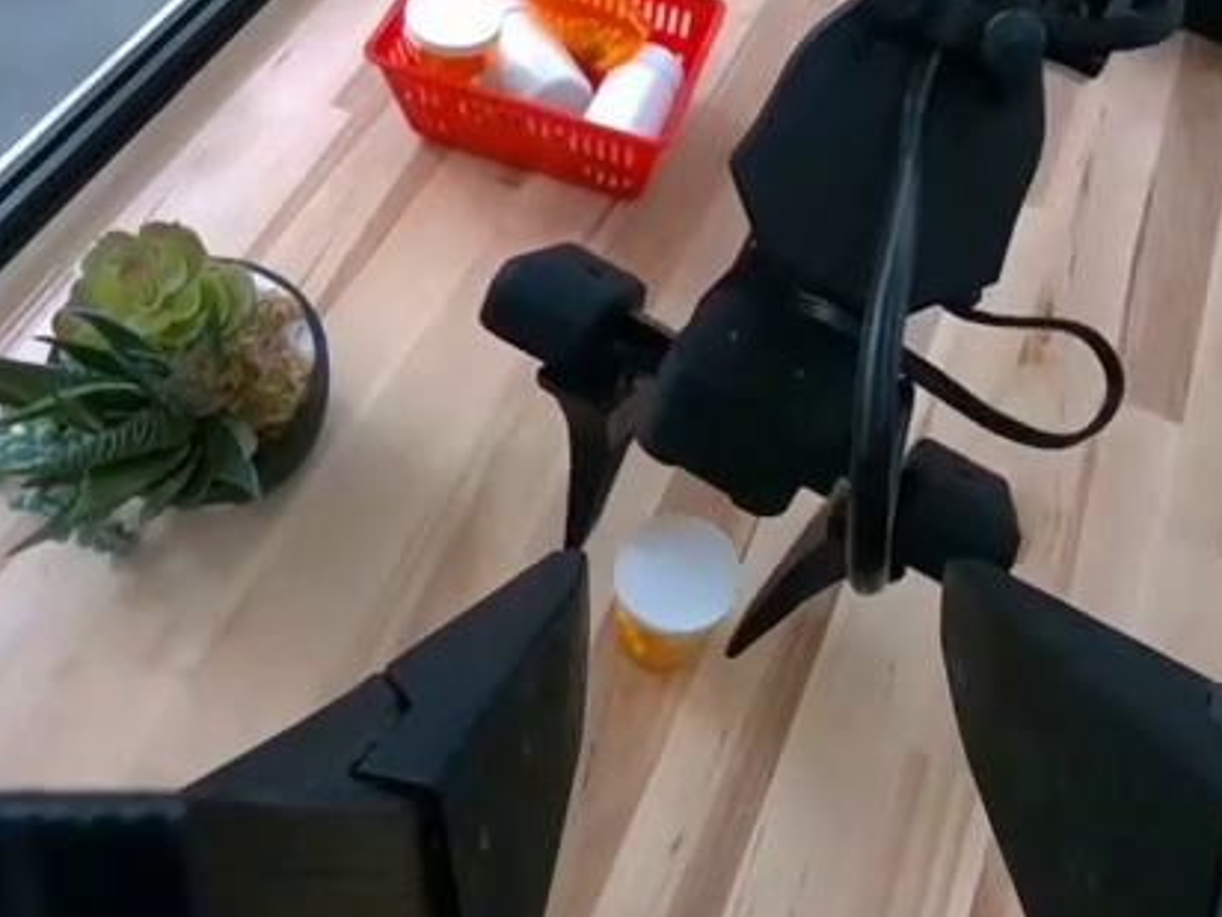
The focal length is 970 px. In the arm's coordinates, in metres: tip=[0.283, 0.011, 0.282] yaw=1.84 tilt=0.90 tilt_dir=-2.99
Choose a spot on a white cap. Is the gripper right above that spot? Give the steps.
White cap: at (452, 13)
Going straight down, the gripper lands at: (613, 891)
Gap right in the image ≈ -0.097 m
Gap up in the image ≈ 0.362 m
Image right, in the arm's axes = (cos(yaw), sin(yaw)) = (cos(1.84), sin(1.84)) = (-0.266, 0.964)
Image up, in the arm's axes = (-sin(yaw), cos(yaw)) = (-0.964, -0.266)
Move = gap right · image right + gap up · image up = -0.097 · (-0.266, 0.964) + 0.362 · (-0.964, -0.266) = (-0.323, -0.190) m
Goal = tip + move = (0.283, 0.011) + (-0.323, -0.190) = (-0.040, -0.179) m
Distance to move = √((-0.323)² + (-0.190)²) = 0.375 m
Lined up (within 0.02 m)? 0.375 ≥ 0.02, so no
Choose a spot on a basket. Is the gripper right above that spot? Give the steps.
Basket: at (464, 117)
Going straight down, the gripper lands at: (613, 891)
Gap right in the image ≈ -0.092 m
Gap up in the image ≈ 0.343 m
Image right, in the arm's axes = (cos(yaw), sin(yaw)) = (cos(1.84), sin(1.84)) = (-0.266, 0.964)
Image up, in the arm's axes = (-sin(yaw), cos(yaw)) = (-0.964, -0.266)
Move = gap right · image right + gap up · image up = -0.092 · (-0.266, 0.964) + 0.343 · (-0.964, -0.266) = (-0.306, -0.180) m
Goal = tip + move = (0.283, 0.011) + (-0.306, -0.180) = (-0.023, -0.169) m
Distance to move = √((-0.306)² + (-0.180)²) = 0.355 m
Lined up (within 0.02 m)? 0.355 ≥ 0.02, so no
